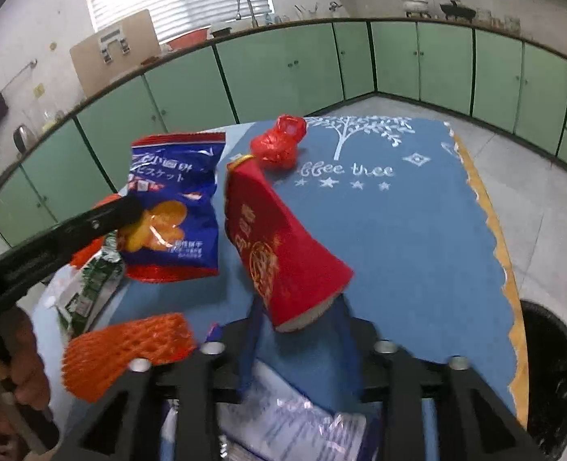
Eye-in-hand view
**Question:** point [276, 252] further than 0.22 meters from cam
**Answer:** no

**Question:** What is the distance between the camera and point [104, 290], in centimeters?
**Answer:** 19.8 centimeters

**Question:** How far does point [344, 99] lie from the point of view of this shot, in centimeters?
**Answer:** 185.0 centimeters

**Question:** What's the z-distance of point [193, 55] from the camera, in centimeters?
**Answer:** 110.2 centimeters

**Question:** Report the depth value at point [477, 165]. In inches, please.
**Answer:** 39.7 inches

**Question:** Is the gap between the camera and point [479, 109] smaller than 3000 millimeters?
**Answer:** yes

